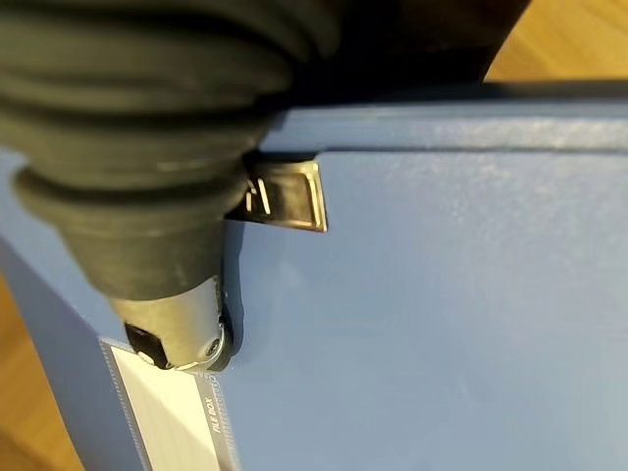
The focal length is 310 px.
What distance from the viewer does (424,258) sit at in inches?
2.64

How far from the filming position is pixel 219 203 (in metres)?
0.07

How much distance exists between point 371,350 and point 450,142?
5.4 centimetres

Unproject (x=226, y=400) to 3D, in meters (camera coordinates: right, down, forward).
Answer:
(-0.029, 0.061, 0.125)

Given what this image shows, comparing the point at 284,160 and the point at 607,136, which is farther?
the point at 284,160

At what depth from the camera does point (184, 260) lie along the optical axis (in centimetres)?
8.0

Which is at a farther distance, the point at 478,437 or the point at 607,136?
the point at 478,437

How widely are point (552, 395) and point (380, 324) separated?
0.04m

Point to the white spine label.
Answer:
[171, 412]

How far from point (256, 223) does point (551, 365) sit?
0.07 meters

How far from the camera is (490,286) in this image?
6.3 centimetres

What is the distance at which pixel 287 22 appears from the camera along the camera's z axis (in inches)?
2.44

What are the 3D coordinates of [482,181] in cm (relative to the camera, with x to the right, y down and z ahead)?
(3.4, -1.3, 5.7)

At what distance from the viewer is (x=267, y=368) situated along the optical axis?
106 millimetres

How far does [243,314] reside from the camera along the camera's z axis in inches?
3.96

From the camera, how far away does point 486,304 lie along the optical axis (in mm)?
64
